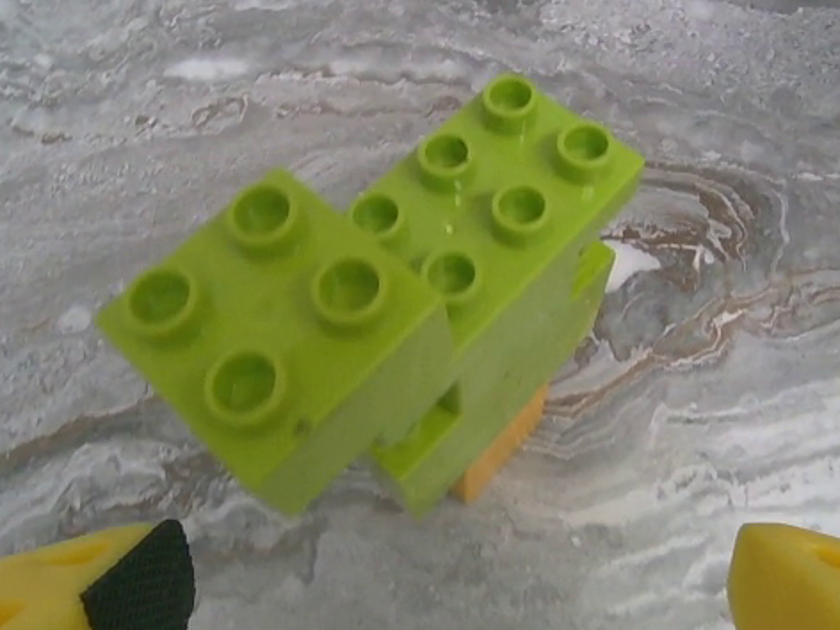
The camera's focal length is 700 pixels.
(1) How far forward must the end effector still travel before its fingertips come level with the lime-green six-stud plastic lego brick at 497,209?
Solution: 1.3in ahead.
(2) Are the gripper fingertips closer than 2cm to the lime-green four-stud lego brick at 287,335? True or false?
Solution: False.
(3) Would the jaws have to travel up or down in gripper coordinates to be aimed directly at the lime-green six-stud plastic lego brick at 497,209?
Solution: It's up.
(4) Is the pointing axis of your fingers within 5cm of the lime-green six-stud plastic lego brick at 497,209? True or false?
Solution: True.
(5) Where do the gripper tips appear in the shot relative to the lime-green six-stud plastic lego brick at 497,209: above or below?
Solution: In the shot, the gripper tips are below the lime-green six-stud plastic lego brick at 497,209.
